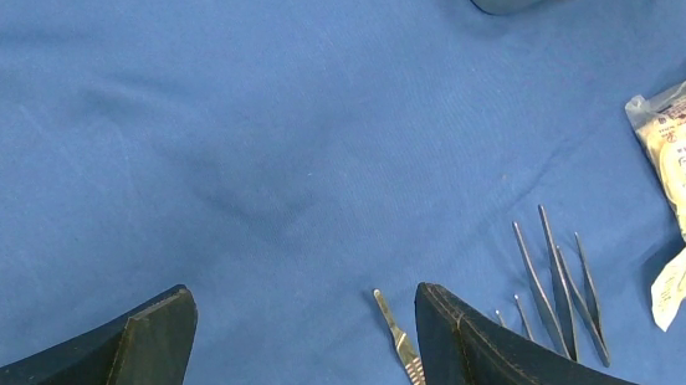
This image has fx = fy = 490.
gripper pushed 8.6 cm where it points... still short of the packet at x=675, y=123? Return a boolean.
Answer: true
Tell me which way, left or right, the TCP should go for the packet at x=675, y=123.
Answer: right
